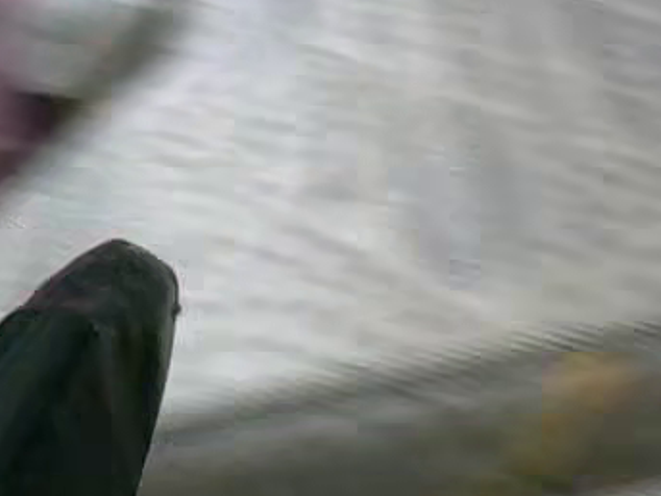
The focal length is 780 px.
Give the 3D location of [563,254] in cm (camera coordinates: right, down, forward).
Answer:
(9.1, 0.3, 30.4)

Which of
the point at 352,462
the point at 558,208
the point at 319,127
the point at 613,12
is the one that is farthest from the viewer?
the point at 613,12

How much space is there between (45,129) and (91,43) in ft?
0.144

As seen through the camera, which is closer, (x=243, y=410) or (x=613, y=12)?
(x=243, y=410)

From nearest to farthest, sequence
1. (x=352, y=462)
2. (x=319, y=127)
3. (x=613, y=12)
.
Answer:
1. (x=352, y=462)
2. (x=319, y=127)
3. (x=613, y=12)

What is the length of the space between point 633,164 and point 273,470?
20.0 centimetres

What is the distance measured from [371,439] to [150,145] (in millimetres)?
177

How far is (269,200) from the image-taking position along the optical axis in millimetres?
334

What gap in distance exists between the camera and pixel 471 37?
1.334 feet

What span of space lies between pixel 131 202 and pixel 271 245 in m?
0.068

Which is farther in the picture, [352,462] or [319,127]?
[319,127]

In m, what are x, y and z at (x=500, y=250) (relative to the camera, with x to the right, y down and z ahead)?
(0.067, 0.001, 0.308)

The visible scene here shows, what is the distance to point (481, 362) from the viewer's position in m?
0.276

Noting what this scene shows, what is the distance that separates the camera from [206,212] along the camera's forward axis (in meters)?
0.332

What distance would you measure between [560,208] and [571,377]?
0.081 metres

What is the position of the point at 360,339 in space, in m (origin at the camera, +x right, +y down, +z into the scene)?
(0.011, 0.033, 0.285)

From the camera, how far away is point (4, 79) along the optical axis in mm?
347

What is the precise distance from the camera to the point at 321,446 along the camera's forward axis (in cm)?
26.4

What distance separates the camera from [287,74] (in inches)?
15.55

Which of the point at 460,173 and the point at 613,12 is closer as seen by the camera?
the point at 460,173

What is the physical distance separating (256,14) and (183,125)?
98 mm

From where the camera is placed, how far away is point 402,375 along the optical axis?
275 millimetres

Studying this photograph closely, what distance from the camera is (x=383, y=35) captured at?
413mm
